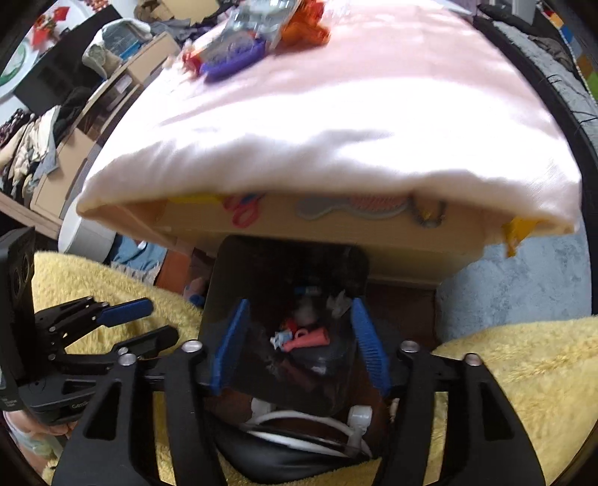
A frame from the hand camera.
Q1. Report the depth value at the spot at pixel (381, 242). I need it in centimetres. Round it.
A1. Close to 23 centimetres.

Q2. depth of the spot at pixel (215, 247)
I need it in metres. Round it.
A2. 0.43 metres, roughly.

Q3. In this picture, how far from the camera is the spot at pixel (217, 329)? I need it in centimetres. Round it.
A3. I'd say 9 centimetres.

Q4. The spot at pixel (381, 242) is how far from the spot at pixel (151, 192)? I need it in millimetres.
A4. Just about 227 millimetres.

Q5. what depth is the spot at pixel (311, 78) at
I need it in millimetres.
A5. The spot at pixel (311, 78) sits about 122 millimetres away.

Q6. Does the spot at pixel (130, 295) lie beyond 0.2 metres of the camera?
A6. Yes.

